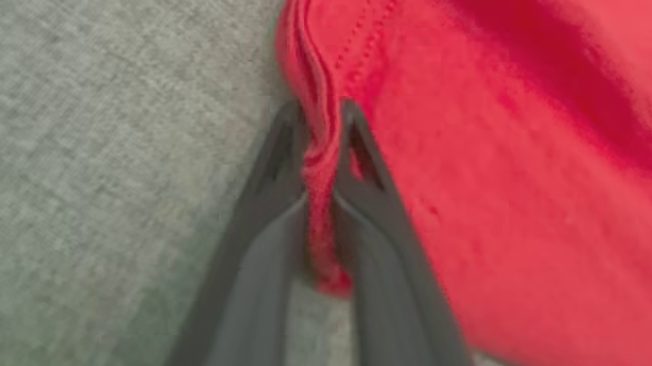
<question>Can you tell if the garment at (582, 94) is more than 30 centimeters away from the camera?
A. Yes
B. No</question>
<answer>B.</answer>
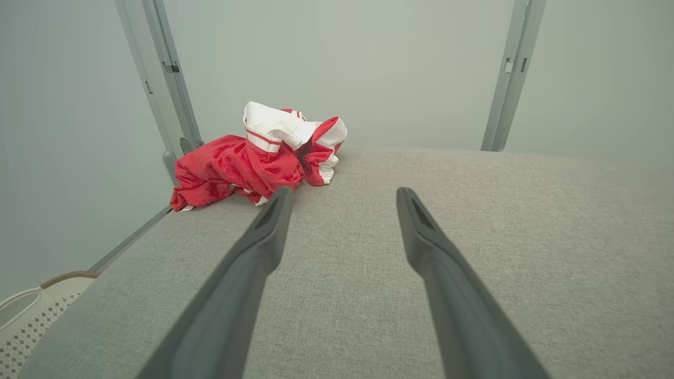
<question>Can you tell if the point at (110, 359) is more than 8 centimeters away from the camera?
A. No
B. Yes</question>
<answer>B.</answer>
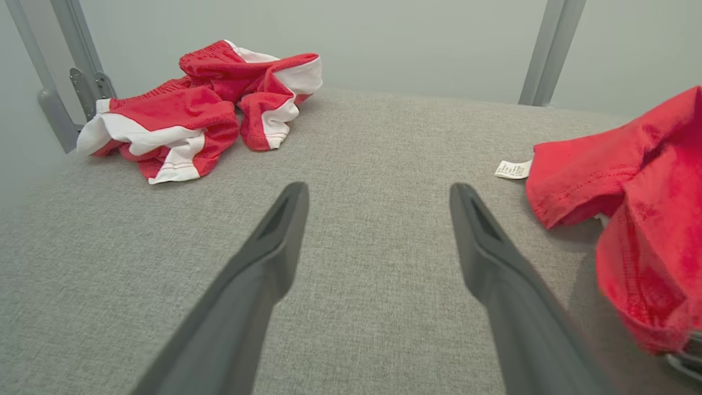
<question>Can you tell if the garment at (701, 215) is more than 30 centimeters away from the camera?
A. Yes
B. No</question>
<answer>B.</answer>
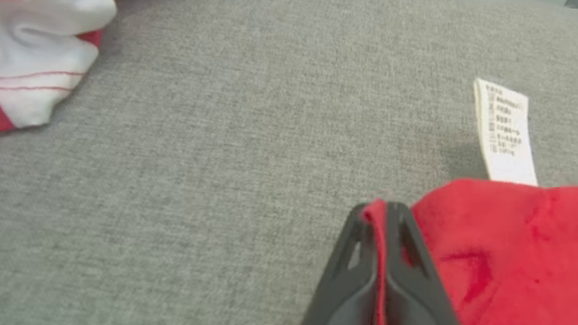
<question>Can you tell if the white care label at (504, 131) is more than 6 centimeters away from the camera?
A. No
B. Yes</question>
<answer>B.</answer>
